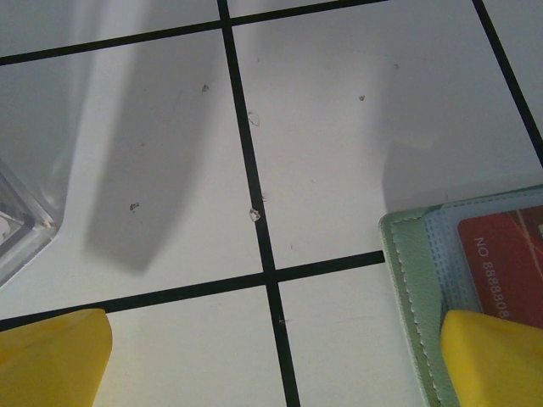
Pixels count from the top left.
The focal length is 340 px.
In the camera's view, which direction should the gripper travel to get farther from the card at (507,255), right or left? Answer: Left.
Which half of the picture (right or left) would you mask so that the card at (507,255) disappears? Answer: Right.
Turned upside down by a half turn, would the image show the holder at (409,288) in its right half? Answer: No.
